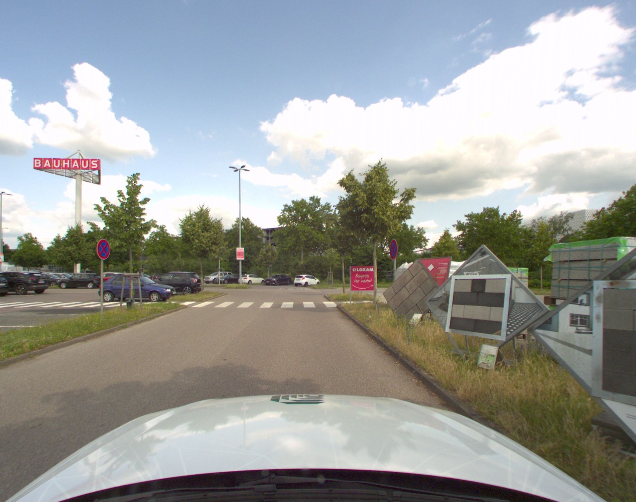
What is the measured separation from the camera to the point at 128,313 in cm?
978

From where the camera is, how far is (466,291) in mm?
5184

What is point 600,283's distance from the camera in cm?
283

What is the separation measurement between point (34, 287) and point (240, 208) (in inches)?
728

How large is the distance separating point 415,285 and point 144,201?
972cm

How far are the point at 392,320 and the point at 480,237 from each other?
43.8 meters

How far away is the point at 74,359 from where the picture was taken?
527 cm

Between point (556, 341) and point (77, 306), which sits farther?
point (77, 306)

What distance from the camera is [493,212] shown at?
45772mm

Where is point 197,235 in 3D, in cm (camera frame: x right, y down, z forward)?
(-715, -91, 1867)

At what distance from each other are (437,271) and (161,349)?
6173 millimetres

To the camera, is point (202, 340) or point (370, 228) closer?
point (202, 340)

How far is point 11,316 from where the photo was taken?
10354mm

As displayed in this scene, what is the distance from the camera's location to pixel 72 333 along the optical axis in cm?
678

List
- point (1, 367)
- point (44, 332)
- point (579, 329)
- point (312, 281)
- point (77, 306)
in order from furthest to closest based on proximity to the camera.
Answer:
point (312, 281) → point (77, 306) → point (44, 332) → point (1, 367) → point (579, 329)

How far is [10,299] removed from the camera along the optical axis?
17266 mm

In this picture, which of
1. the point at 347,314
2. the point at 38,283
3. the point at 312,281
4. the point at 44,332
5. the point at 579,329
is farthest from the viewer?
the point at 312,281

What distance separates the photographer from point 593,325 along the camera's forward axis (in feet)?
9.22

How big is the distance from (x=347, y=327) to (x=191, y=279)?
15445mm

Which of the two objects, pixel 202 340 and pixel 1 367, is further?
pixel 202 340

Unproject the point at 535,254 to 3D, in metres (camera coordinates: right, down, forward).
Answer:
(18.39, 0.39, 29.34)

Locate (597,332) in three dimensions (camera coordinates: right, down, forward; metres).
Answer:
(2.20, 0.64, 2.73)

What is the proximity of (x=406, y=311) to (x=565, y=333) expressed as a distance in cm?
491
